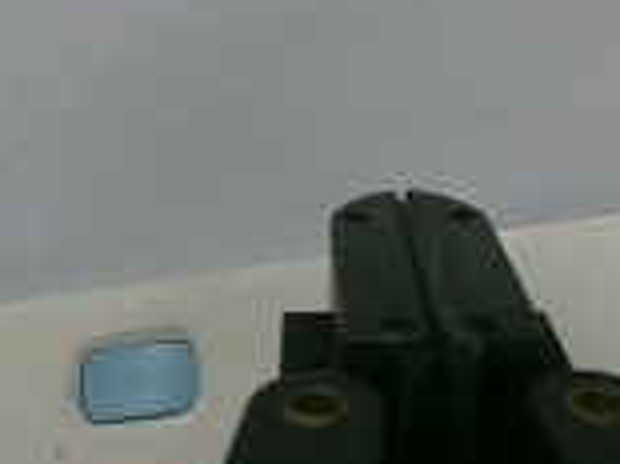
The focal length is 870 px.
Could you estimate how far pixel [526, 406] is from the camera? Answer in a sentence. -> I'd say 74mm.
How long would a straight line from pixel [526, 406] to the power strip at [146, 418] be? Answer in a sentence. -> The distance is about 74mm.
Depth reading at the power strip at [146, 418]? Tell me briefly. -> About 132mm from the camera.
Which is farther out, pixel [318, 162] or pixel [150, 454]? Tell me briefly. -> Farther: pixel [318, 162]
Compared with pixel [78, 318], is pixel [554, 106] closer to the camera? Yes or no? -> No.
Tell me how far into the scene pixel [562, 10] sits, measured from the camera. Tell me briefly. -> Depth: 179mm.
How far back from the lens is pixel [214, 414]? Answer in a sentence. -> Its depth is about 130mm.
